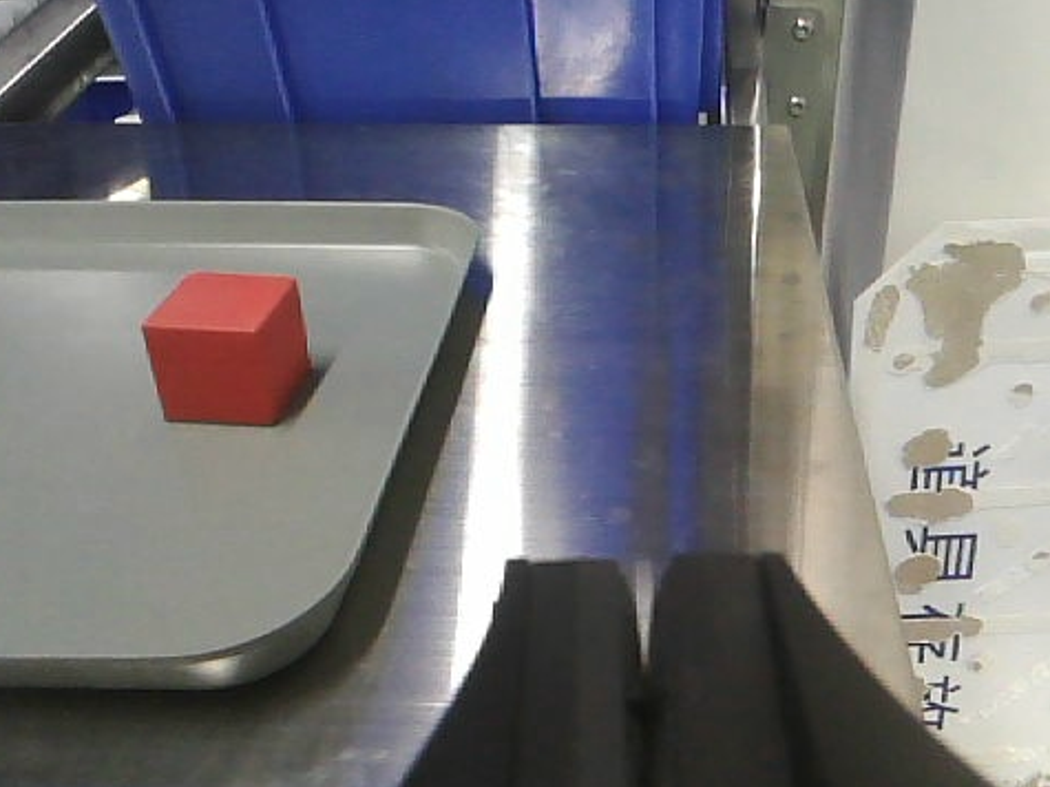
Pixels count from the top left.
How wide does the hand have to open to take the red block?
about 48 mm

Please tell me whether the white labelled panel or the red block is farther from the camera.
the white labelled panel

